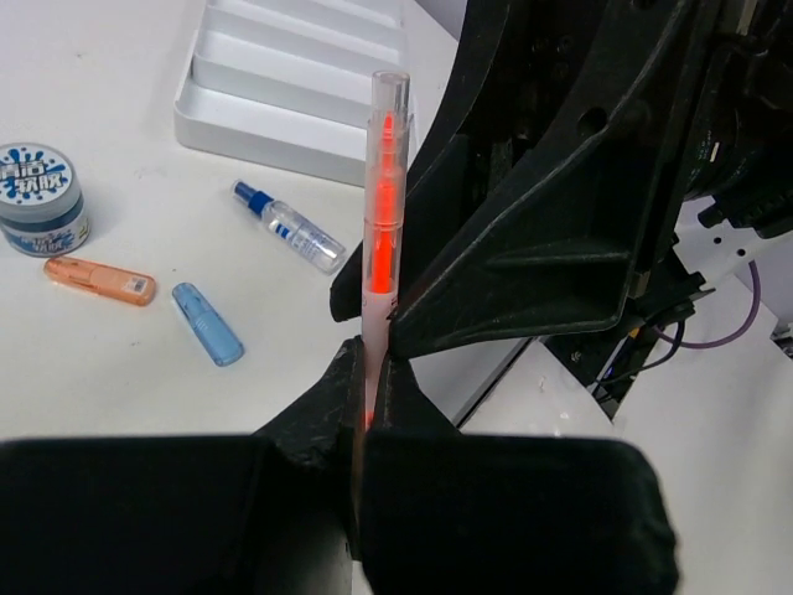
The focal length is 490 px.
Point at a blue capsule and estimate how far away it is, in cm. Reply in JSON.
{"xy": [207, 324], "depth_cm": 42.2}
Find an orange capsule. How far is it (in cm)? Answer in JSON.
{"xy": [102, 280], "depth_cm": 40.7}
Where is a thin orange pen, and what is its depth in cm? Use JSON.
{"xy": [382, 198], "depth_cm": 11.6}
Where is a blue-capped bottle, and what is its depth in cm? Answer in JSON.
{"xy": [288, 226], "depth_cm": 48.4}
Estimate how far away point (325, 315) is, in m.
0.481
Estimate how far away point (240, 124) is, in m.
0.546
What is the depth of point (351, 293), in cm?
14.9
